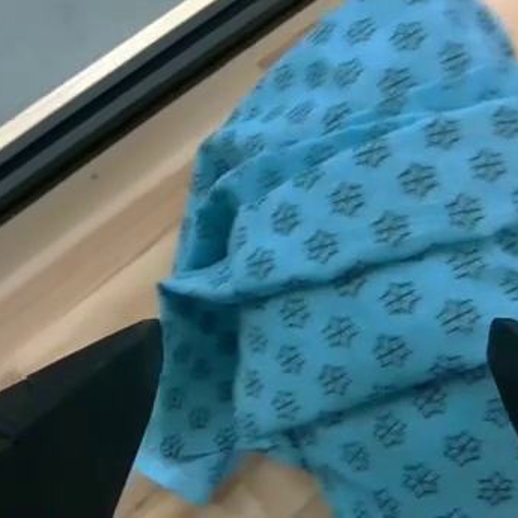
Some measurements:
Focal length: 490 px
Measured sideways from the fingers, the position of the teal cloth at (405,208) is 0.023 m right.
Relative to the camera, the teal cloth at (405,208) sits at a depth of 0.132 m.
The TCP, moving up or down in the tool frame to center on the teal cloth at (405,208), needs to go 0.021 m up.
